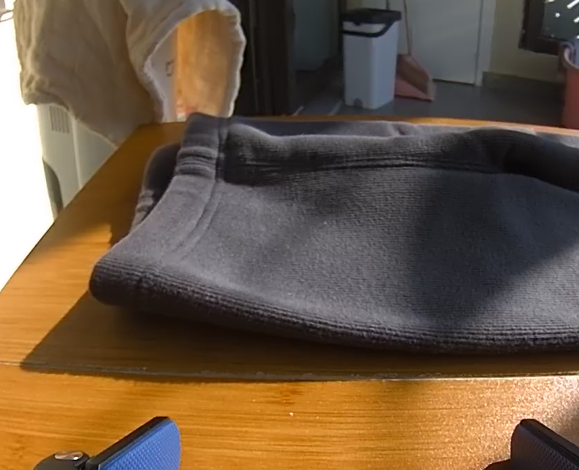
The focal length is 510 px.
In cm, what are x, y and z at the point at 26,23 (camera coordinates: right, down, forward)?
(-23.0, -18.8, 38.0)

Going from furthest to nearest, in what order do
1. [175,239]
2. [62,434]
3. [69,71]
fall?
[69,71], [175,239], [62,434]

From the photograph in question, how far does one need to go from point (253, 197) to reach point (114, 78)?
20.3 centimetres

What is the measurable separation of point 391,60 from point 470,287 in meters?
2.005

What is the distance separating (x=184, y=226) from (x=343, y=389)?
11.1 cm

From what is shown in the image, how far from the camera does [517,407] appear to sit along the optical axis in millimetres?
158

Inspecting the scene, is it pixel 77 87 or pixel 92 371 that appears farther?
pixel 77 87

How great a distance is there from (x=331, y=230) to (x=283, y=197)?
0.121 feet

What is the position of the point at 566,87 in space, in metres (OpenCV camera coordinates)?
(1.105, -0.641, 1.834)

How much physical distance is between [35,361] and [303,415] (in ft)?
0.381

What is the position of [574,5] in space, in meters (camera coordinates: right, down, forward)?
(1.337, -1.176, 2.068)

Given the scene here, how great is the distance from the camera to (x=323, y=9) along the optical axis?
2.282 m

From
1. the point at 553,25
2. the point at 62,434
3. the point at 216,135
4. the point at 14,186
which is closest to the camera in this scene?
the point at 62,434

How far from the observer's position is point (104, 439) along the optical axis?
15.9 cm

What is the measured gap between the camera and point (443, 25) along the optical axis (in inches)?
89.10

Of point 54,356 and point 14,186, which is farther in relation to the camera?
point 14,186

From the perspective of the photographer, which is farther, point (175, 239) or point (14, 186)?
point (14, 186)

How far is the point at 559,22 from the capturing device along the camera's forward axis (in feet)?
6.989

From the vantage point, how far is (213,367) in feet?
0.609

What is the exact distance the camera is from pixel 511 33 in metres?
2.232

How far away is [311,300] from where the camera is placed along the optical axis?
199 millimetres

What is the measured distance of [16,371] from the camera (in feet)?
0.619

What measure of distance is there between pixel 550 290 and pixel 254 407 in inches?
5.21
